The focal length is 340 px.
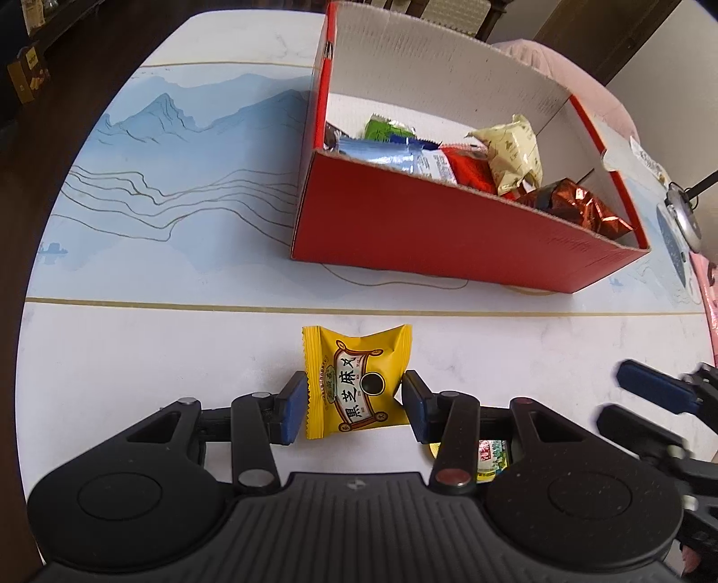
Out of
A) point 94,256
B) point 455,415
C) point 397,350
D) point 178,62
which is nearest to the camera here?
point 455,415

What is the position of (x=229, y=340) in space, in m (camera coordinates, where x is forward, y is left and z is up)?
(0.201, 0.079, -0.026)

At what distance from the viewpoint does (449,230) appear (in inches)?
7.31

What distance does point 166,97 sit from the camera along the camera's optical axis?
0.254m

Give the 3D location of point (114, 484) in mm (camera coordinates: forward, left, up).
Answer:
(48, 50, -39)

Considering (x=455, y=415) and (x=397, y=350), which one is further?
(x=397, y=350)

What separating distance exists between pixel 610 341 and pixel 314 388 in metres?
0.336

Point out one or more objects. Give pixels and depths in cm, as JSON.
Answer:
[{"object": "yellow packet", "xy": [355, 386], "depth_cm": 14.3}, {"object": "red box", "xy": [449, 224], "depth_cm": 18.0}, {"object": "counter", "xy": [135, 359], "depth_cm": 17.9}, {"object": "blue packet", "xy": [382, 155], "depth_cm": 21.4}]

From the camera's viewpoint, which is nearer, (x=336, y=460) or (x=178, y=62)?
(x=336, y=460)

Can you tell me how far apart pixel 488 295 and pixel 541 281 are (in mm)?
54

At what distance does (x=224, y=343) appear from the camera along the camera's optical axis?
19.9cm

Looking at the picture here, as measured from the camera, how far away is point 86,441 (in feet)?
0.490

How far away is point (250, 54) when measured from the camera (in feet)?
0.997

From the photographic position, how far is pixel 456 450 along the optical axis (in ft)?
0.228

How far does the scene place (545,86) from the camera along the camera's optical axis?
0.270 meters

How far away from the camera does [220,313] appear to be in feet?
0.670

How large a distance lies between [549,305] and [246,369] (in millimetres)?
268

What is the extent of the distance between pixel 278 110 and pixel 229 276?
176 millimetres
